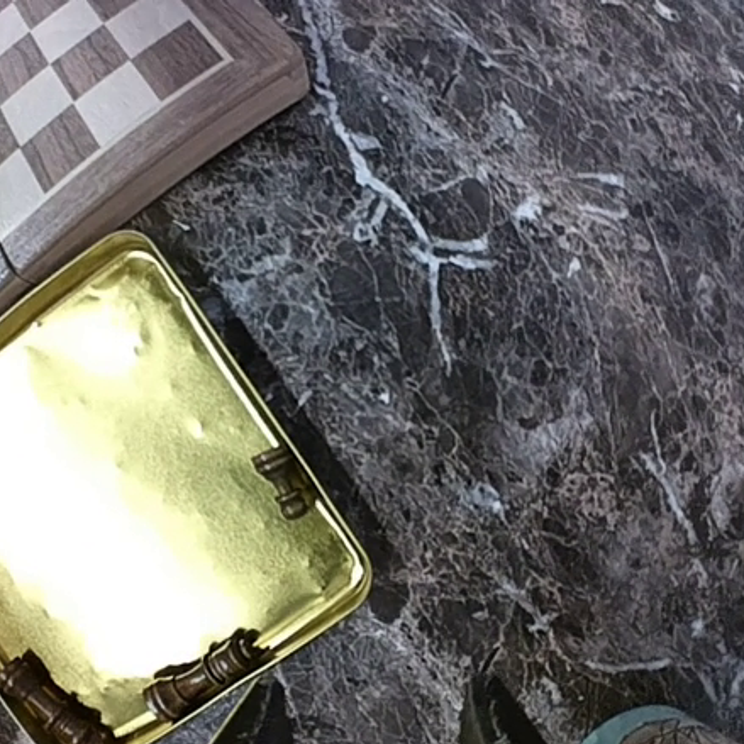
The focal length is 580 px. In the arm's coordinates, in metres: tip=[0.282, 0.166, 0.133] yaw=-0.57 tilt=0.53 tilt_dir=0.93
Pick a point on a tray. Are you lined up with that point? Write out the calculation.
Tray: at (87, 516)
Where the gripper would land: (364, 575)
Gap right in the image ≈ -0.113 m
Gap up in the image ≈ 0.018 m
Image right, in the arm's axes = (cos(yaw), sin(yaw)) = (cos(-0.57), sin(-0.57)) = (0.842, -0.540)
Image up, in the arm's axes = (-sin(yaw), cos(yaw)) = (0.540, 0.842)
Move = gap right × image right + gap up × image up = -0.113 × (0.842, -0.540) + 0.018 × (0.540, 0.842) = (-0.085, 0.076) m
Goal = tip + move = (0.282, 0.166) + (-0.085, 0.076) = (0.197, 0.242) m
Distance to move = √((-0.085)² + 0.076²) = 0.114 m
Lined up (within 0.02 m)? 0.114 ≥ 0.02, so no
